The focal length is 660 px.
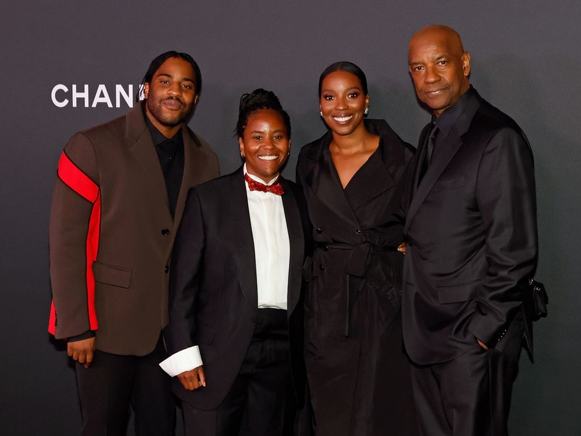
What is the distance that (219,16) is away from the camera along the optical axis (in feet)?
11.0

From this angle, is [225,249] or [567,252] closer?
[225,249]

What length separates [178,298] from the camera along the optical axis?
2501mm

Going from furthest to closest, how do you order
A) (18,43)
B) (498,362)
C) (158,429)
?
(18,43) → (158,429) → (498,362)

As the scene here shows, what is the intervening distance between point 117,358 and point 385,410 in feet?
3.76

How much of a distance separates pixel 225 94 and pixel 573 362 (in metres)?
2.16

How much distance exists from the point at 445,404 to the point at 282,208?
986mm

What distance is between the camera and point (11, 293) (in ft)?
11.8

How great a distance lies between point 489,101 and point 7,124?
251 centimetres

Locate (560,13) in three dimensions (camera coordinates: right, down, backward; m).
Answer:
(1.23, -0.93, -2.97)

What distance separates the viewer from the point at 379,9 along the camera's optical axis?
126 inches

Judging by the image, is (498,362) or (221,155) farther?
(221,155)

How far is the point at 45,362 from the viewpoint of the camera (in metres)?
3.64

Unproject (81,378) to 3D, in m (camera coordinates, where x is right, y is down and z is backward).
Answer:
(-0.87, 0.67, -2.75)

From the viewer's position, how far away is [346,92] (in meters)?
2.78

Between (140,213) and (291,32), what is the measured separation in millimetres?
1250

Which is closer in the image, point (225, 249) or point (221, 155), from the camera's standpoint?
point (225, 249)

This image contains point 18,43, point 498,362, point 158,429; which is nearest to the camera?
point 498,362

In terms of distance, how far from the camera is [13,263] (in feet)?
11.8

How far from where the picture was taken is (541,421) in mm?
3150

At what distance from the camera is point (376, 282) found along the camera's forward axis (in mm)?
2683

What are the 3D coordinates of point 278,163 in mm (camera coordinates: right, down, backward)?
(-46, -217, -2630)

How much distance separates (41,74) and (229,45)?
102cm
